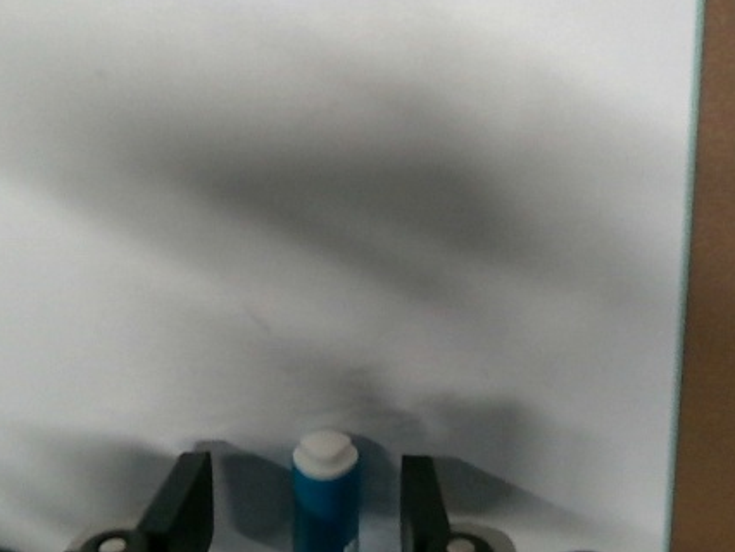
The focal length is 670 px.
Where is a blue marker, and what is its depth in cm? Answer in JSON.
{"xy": [321, 551], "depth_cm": 15.3}
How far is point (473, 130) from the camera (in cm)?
14.2
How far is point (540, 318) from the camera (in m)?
0.15
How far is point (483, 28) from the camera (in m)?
0.14
